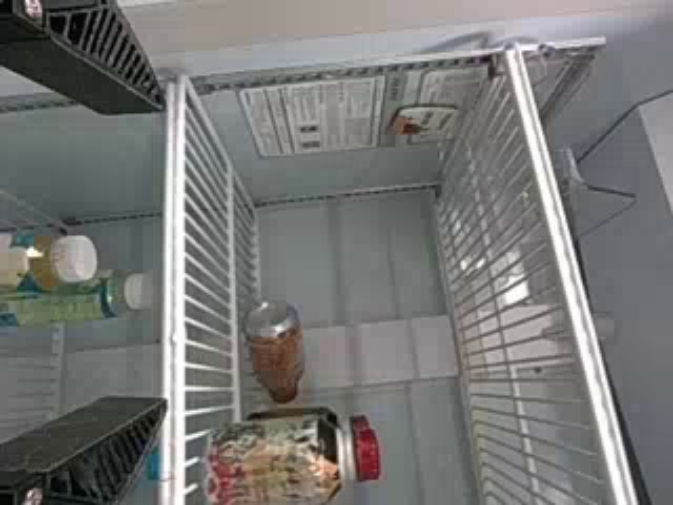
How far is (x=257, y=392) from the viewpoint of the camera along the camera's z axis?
0.631m

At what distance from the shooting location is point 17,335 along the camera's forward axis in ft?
1.990

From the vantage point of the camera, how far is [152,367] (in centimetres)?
66.8

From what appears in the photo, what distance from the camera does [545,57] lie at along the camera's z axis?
1.354 ft

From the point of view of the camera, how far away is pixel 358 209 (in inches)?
28.77

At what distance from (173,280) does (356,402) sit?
1.300 ft

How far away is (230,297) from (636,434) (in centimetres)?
54.5

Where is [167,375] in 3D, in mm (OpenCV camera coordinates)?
(-117, 85, 314)

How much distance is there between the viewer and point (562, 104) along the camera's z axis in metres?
0.496

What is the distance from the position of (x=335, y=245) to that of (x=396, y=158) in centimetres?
17.9

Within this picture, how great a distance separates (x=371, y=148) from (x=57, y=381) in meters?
0.550

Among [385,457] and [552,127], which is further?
[385,457]

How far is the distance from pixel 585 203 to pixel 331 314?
1.316 ft

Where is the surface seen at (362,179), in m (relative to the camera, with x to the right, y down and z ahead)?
(0.038, -0.104, 0.657)

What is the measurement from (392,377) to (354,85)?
0.399 meters

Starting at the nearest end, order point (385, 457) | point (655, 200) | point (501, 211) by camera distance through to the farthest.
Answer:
1. point (501, 211)
2. point (655, 200)
3. point (385, 457)

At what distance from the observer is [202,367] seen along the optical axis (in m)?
0.388

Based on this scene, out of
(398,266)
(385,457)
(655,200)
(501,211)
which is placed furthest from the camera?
(398,266)

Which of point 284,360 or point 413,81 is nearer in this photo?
point 413,81

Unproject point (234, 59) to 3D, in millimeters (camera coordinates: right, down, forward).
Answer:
(-87, -165, 388)

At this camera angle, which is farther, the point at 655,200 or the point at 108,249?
the point at 108,249

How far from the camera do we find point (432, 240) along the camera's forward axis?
71.5cm

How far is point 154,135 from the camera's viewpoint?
50.3 centimetres
